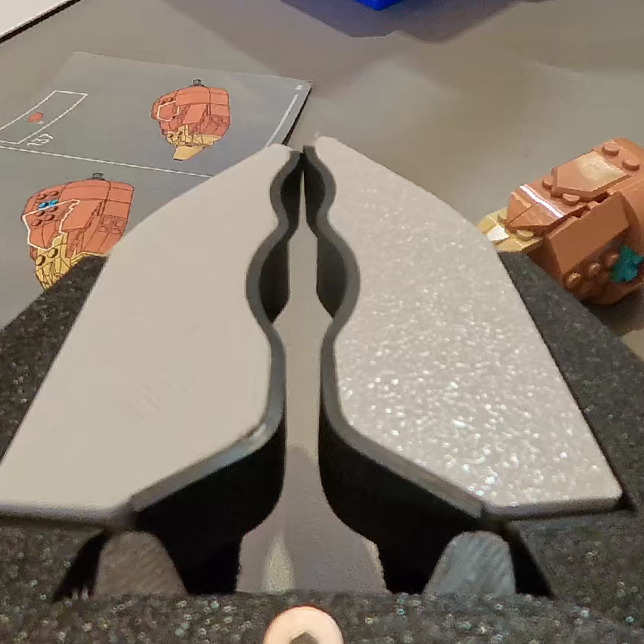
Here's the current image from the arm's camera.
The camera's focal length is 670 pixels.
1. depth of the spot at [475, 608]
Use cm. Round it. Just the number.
6
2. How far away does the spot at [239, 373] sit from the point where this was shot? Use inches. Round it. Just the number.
3
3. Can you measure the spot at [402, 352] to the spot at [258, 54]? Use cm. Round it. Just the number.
29
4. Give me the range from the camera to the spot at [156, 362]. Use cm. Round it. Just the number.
8
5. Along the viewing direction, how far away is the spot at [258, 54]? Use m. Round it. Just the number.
0.33
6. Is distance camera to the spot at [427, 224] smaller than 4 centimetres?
no
